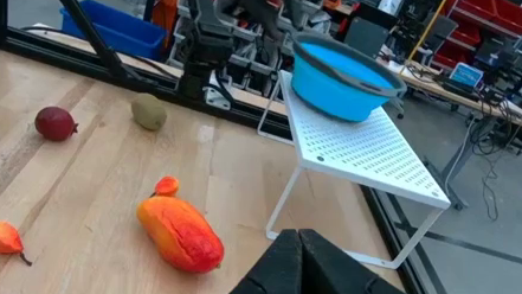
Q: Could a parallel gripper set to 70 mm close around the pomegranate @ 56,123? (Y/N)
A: Y
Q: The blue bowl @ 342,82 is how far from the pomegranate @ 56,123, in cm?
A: 39.7 cm
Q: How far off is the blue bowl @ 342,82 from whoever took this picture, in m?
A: 0.536 m
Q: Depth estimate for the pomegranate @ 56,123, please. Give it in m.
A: 0.517 m
